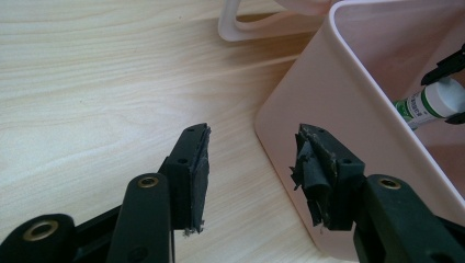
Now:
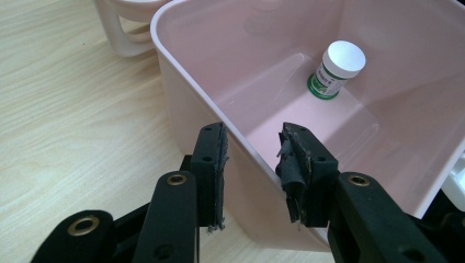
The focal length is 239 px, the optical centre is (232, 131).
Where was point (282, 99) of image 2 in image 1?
hidden
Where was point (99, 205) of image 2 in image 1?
hidden
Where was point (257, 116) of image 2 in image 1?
hidden
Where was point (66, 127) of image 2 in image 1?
[155, 91]
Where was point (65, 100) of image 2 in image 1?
[157, 64]
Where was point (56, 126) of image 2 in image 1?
[146, 87]
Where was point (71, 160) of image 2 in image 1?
[157, 123]
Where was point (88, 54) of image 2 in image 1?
[183, 27]
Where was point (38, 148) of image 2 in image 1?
[128, 103]
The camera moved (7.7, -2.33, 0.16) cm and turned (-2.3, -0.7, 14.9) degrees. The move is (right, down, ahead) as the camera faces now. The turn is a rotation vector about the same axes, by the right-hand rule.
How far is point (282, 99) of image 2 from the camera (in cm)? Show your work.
Match in image 1: hidden, so can't triangulate
Depth ≈ 27.4 cm
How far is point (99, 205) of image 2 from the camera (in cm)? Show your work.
Match in image 1: hidden, so can't triangulate
Depth ≈ 19.5 cm
